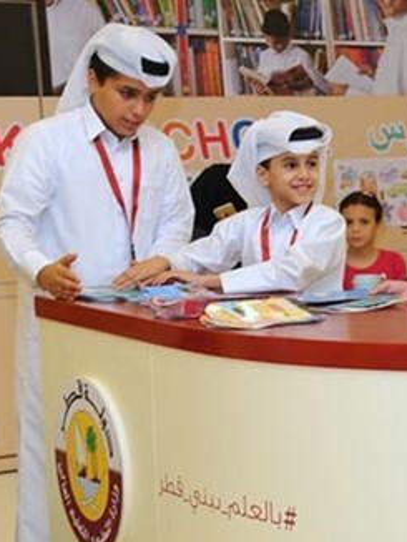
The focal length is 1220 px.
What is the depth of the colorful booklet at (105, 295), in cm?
315.4
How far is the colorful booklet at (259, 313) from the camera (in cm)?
256.1
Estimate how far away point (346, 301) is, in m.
2.820
